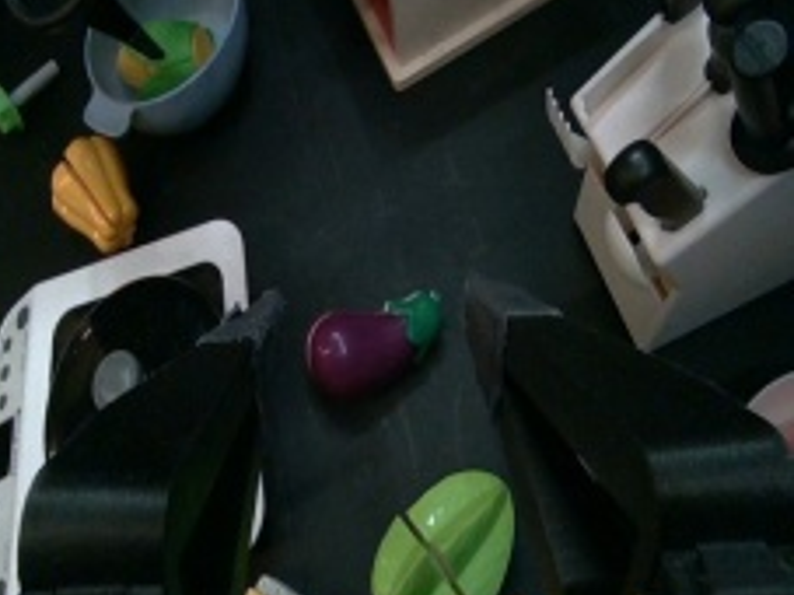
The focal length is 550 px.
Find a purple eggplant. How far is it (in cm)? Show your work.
Location: (351, 355)
Opposite edges: (310, 363), (436, 333)
Apparent size = sqrt((436 - 310)^2 + (363 - 333)^2) = 130 px
Actual size: about 7.6 cm
Depth = focal length * actual size / apparent size = 550 * 7.6 / 130 = 32.2 cm
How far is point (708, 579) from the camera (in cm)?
6.8
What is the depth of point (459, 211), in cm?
37.3
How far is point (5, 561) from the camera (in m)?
0.329
